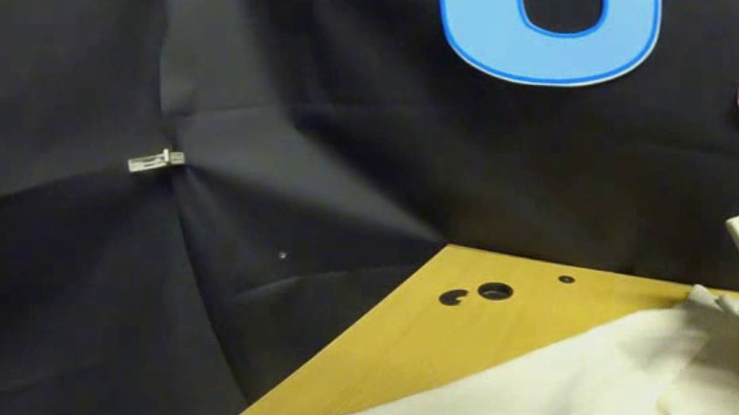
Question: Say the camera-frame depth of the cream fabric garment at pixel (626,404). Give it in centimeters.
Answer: 32.8 cm.

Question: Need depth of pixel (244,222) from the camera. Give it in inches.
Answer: 29.6 in.

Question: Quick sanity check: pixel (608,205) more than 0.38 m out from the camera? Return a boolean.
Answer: True

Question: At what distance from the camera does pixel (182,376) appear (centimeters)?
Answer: 67.0 cm.

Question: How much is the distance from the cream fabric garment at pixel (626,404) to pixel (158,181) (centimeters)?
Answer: 75.0 cm.

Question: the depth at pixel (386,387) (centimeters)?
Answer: 42.7 cm.

